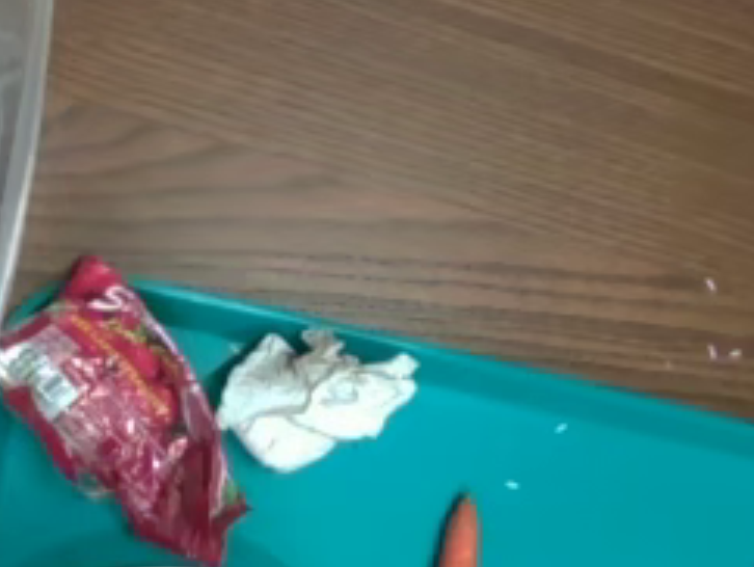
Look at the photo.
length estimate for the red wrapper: 4.7 inches
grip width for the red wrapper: 2.6 inches
